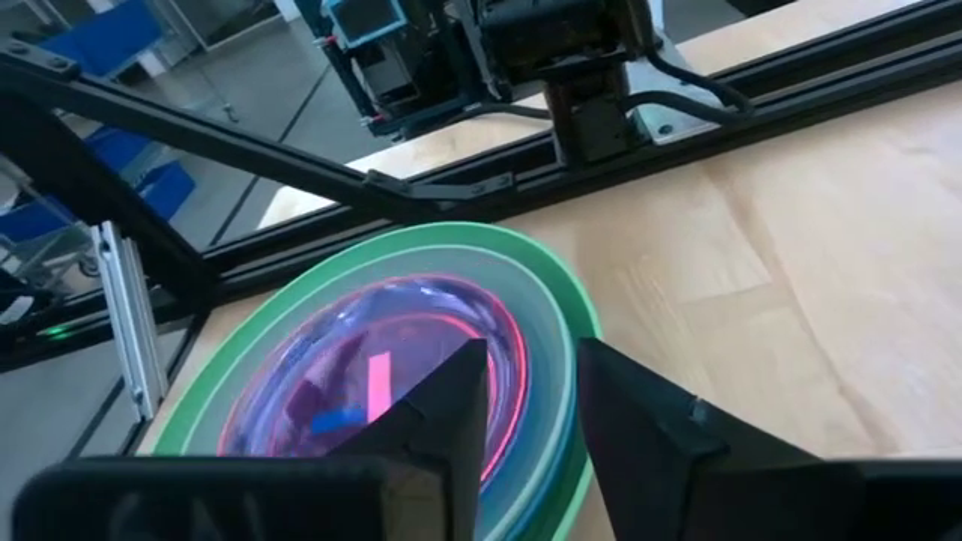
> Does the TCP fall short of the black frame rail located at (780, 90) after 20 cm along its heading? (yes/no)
yes
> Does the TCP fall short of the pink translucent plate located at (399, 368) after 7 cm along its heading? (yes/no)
yes
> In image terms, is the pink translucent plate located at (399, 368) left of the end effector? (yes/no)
yes
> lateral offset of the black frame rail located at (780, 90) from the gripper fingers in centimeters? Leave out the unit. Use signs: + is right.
18.4
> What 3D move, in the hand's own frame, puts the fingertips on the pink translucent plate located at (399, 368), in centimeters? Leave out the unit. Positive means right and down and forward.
(-5.4, 8.0, 12.6)
